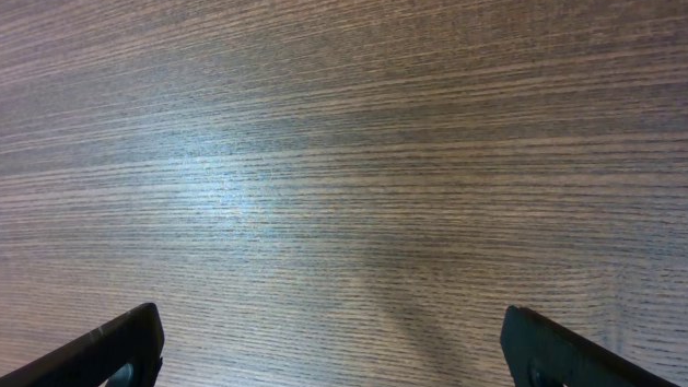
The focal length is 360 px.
distance from camera to the spot at pixel (366,186): 144 mm.
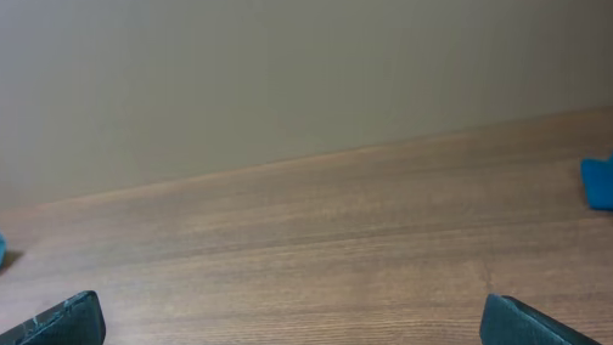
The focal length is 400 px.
distance from camera to the spot at pixel (279,92): 586 mm.
